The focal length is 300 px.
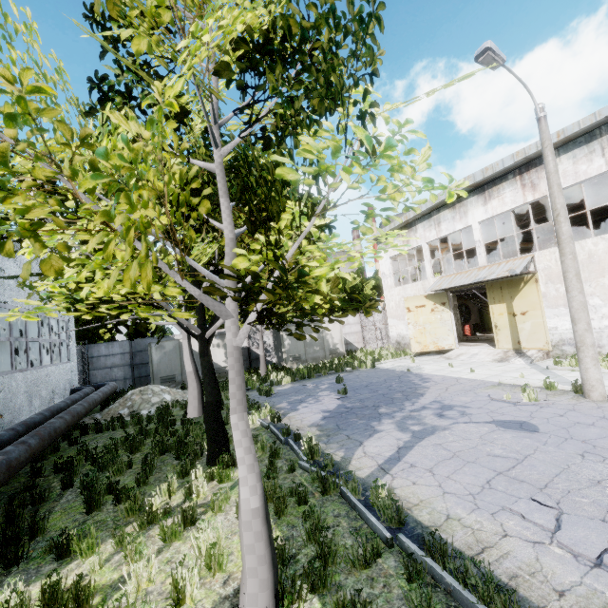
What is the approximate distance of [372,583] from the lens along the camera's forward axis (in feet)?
11.7

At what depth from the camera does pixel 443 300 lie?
20609 mm

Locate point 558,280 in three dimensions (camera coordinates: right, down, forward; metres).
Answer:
(12.30, -1.13, 14.72)

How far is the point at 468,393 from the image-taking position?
426 inches

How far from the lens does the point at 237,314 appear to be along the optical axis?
365 cm

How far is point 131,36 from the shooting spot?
425 centimetres

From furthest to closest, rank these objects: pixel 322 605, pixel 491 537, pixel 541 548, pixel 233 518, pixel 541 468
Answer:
1. pixel 541 468
2. pixel 233 518
3. pixel 491 537
4. pixel 541 548
5. pixel 322 605

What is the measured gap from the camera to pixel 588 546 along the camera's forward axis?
365 centimetres

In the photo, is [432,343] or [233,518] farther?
[432,343]

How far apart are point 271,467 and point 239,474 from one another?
3407 millimetres

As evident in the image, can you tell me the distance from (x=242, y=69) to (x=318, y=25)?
1.03 metres

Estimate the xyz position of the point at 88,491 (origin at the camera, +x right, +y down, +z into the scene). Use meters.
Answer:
(-4.16, 3.63, 5.88)

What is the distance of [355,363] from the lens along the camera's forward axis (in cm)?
2034

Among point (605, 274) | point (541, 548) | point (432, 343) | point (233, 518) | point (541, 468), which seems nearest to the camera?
point (541, 548)

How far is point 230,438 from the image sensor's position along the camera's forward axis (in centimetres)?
868

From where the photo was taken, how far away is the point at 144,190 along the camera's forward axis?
8.28 feet

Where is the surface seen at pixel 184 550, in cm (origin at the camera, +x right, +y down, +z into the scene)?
(-177, 366, 452)

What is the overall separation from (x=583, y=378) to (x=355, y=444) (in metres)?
7.03

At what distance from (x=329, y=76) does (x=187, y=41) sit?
4.07 ft

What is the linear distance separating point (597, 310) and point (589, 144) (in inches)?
285

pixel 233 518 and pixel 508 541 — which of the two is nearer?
pixel 508 541

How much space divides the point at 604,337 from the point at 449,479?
13.2 meters

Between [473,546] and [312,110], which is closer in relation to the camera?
[312,110]
